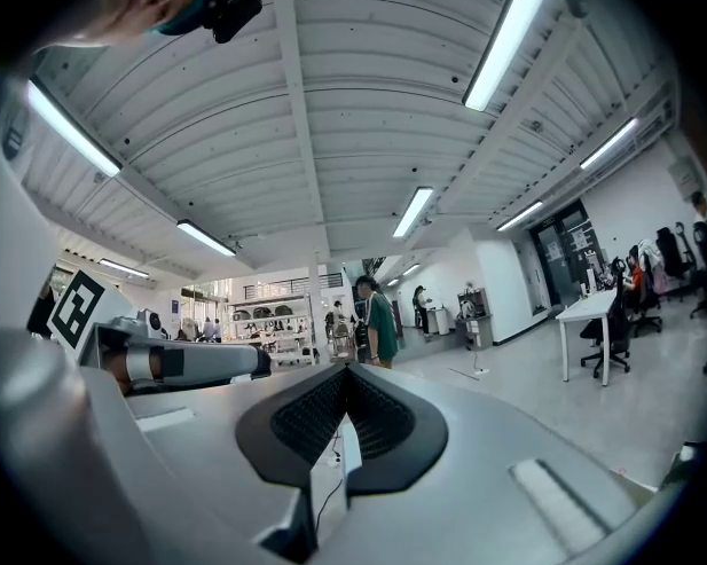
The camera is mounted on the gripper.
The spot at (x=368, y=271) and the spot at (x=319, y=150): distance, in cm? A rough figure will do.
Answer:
464 centimeters
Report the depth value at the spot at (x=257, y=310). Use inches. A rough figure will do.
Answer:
143 inches
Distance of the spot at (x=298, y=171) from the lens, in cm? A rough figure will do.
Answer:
171 centimeters
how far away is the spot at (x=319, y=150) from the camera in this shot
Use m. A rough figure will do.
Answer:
1.50 meters
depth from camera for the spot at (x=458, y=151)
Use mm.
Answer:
1625 millimeters
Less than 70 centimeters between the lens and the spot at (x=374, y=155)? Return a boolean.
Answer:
false
